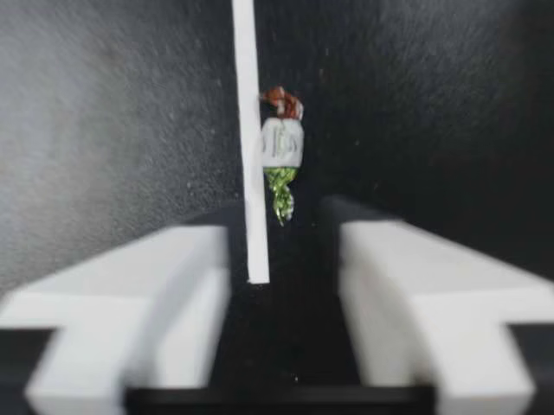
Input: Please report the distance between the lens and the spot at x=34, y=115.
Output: 25.2 centimeters.
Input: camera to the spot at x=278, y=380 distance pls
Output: 24.4 centimeters.
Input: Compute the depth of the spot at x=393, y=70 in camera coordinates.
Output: 24.8 centimeters.
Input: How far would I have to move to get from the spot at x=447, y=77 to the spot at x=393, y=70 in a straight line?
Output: 2.5 centimeters.
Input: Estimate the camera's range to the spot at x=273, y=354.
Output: 24.5 centimeters.
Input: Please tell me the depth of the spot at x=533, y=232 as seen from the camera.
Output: 24.4 centimeters.
